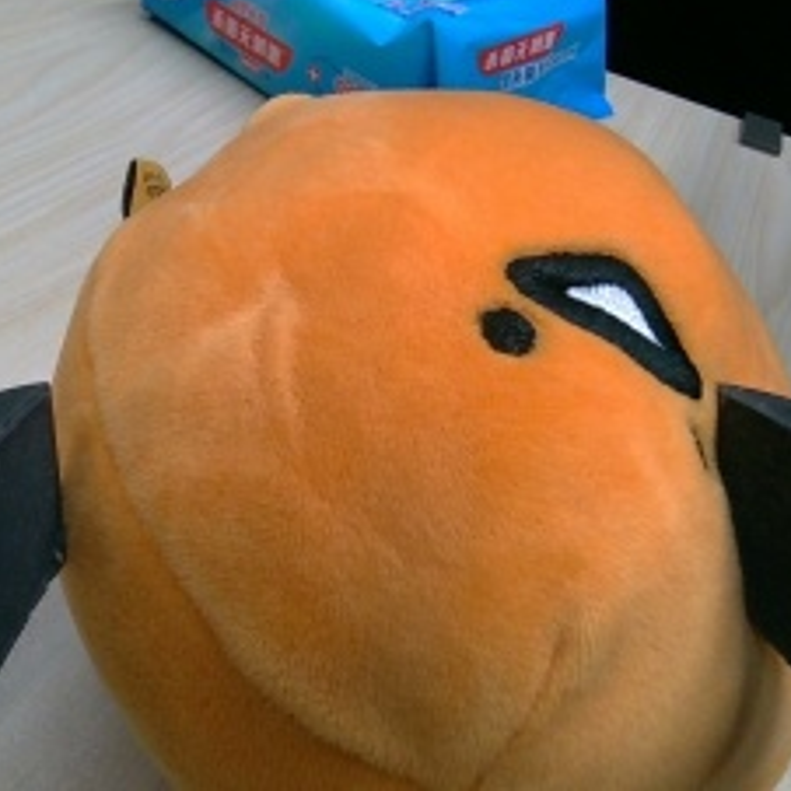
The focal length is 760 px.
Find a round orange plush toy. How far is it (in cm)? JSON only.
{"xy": [418, 323], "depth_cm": 8.0}
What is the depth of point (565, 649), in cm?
7.1
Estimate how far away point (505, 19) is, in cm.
28.2
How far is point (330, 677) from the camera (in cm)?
7.3
